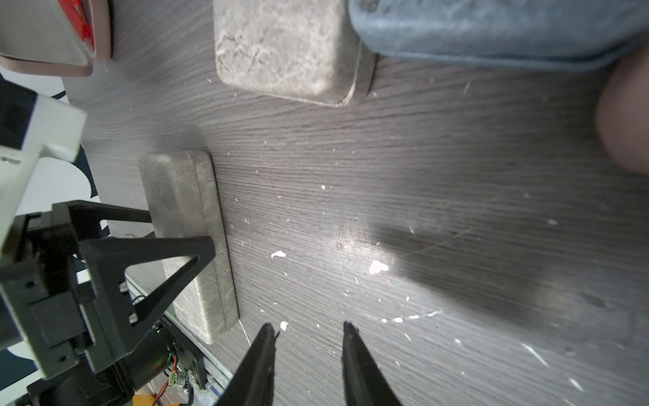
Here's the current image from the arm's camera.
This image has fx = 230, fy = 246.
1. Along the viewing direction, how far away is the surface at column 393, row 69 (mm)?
About 92 millimetres from the camera.
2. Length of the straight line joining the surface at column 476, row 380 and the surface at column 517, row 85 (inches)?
That's roughly 4.6 inches.
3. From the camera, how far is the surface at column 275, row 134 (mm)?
Approximately 139 millimetres.
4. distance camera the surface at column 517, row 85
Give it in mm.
Approximately 72 millimetres.
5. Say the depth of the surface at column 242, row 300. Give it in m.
The surface at column 242, row 300 sits about 0.222 metres away.
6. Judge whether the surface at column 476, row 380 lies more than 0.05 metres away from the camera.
Yep.
